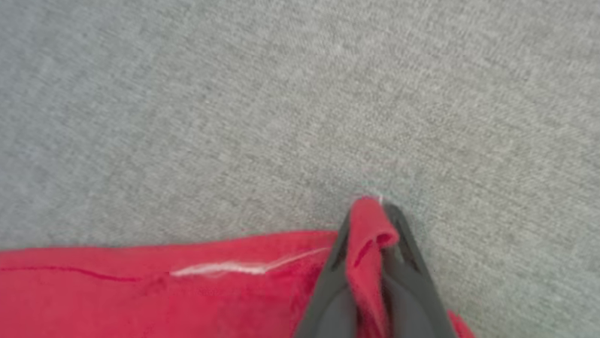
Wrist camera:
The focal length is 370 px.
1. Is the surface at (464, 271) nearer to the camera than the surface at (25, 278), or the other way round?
The surface at (464, 271) is closest.
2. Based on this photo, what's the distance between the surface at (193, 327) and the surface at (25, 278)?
That's roughly 2.2 inches.
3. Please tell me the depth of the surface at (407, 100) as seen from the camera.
About 4.0 inches.
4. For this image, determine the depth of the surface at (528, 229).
That's 3.5 inches.
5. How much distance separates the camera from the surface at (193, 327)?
Roughly 4.1 inches from the viewpoint.
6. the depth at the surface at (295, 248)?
Depth: 4.0 inches.
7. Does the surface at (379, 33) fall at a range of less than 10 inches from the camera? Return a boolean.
True
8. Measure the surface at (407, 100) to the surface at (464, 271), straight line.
It comes to 1.9 inches.
